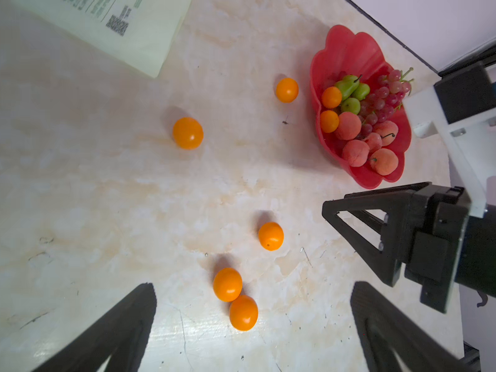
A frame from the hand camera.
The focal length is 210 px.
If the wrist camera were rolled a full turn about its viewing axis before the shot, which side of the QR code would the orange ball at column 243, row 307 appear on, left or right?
right

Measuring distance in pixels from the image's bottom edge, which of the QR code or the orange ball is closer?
the orange ball

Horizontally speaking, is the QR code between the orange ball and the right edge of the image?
no

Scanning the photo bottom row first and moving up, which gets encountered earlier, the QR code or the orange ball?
the orange ball

